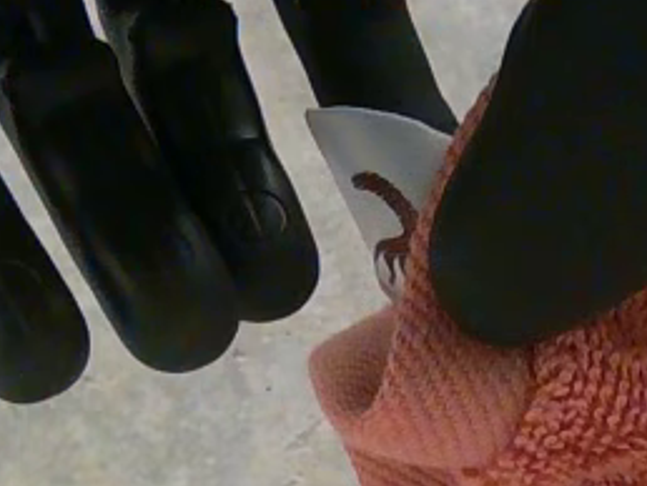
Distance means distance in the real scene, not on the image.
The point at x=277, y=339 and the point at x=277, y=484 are 9 centimetres apart.
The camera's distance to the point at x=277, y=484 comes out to 62 centimetres.
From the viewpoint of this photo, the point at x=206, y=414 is 61 centimetres away.
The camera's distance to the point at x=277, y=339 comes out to 62 centimetres.
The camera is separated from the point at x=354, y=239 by 64 centimetres.
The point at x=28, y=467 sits 59 centimetres from the camera.
